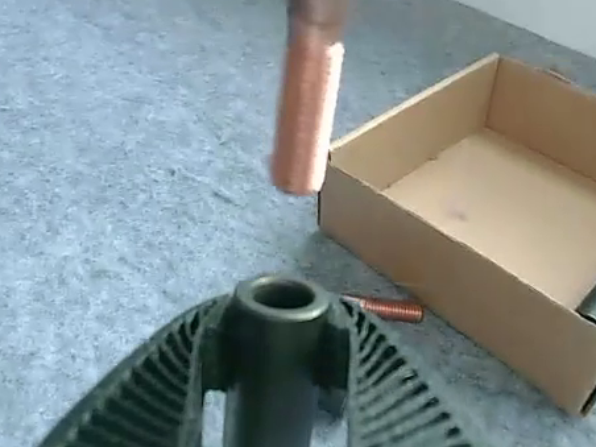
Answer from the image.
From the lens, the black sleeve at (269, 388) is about 11 centimeters away.
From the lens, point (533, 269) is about 30 centimeters away.
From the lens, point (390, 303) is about 27 centimeters away.
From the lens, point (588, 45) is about 46 centimeters away.
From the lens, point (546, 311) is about 22 centimeters away.
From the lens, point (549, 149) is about 36 centimeters away.
